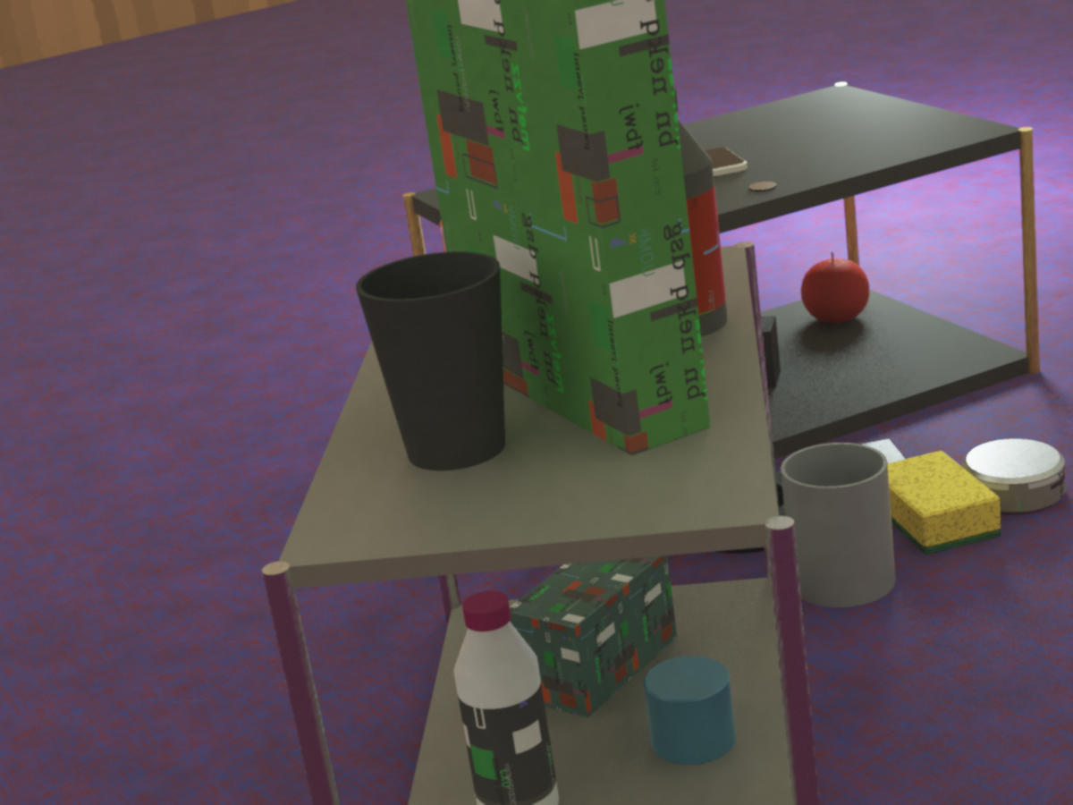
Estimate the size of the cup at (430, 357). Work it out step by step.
Physical size ≈ 12.8 cm
Edge pixels: (427, 254), (434, 469)
Size in the image = √((434 - 427)² + (469 - 254)²) = 215 px
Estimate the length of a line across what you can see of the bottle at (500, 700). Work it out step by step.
Physical size ≈ 5.4 cm
Edge pixels: (459, 708), (541, 694)
Size in the image = √((541 - 459)² + (708 - 694)²) = 83 px
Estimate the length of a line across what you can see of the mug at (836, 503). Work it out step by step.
Physical size ≈ 13.4 cm
Edge pixels: (832, 443), (844, 607)
Size in the image = √((844 - 832)² + (607 - 443)²) = 164 px
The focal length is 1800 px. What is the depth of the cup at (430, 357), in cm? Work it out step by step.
Distance = focal length · physical size / size in the image = 1800 · 12.8 / 215 = 107.2 cm
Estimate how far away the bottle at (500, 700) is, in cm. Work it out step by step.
Distance = focal length · physical size / size in the image = 1800 · 5.4 / 83 = 117.1 cm
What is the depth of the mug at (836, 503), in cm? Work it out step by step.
Distance = focal length · physical size / size in the image = 1800 · 13.4 / 164 = 147.1 cm
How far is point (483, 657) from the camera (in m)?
1.149
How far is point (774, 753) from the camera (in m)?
1.226
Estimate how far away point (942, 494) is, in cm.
149.6
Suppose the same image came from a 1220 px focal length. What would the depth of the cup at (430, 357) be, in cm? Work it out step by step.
Distance = focal length · physical size / size in the image = 1220 · 12.8 / 215 = 72.6 cm
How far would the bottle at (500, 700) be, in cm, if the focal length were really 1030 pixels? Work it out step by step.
Distance = focal length · physical size / size in the image = 1030 · 5.4 / 83 = 67.0 cm
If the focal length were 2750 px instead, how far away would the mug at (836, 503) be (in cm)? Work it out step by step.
Distance = focal length · physical size / size in the image = 2750 · 13.4 / 164 = 224.7 cm
